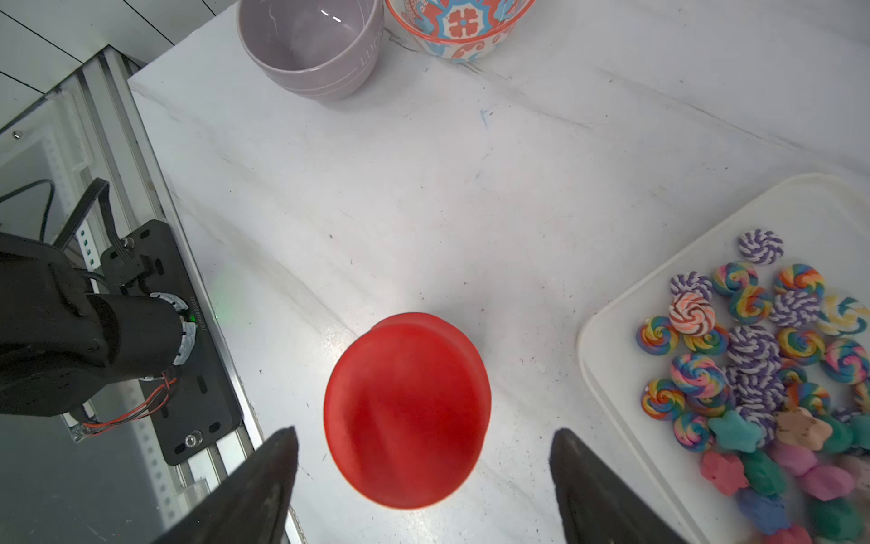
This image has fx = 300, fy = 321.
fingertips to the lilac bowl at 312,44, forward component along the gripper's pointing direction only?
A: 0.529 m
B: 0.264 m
B: 0.264 m
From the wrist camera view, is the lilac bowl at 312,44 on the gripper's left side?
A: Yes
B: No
A: Yes
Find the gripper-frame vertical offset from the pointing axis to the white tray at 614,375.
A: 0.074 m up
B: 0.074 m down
B: 0.074 m down
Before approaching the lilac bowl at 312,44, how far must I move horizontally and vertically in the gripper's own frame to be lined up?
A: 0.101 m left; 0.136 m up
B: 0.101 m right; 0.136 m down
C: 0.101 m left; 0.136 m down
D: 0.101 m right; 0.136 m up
A: 0.101 m left; 0.136 m up
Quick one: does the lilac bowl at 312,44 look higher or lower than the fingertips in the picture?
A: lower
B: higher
B: higher
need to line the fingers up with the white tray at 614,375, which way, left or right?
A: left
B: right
B: right
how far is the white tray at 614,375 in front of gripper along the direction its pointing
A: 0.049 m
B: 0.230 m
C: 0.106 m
C: 0.106 m
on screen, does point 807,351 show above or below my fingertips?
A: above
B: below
A: above
